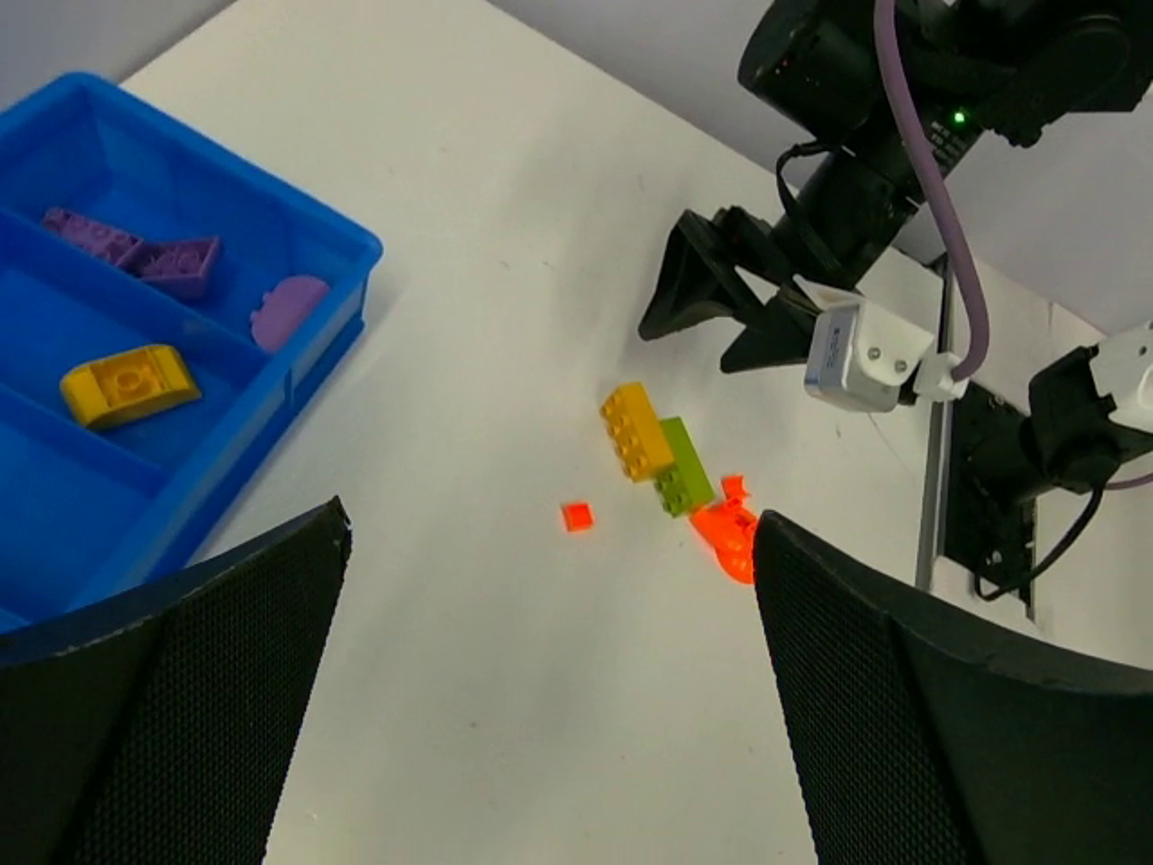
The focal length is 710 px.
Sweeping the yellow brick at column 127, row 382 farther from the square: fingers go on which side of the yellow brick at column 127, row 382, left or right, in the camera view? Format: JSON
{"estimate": "right"}

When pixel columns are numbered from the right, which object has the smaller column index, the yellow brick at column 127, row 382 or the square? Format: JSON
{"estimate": "the square"}

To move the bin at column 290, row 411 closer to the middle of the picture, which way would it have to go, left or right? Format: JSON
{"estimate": "right"}

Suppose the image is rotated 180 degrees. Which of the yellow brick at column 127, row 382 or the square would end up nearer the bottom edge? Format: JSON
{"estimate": "the yellow brick"}

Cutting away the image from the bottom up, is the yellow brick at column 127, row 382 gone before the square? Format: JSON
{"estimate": "no"}

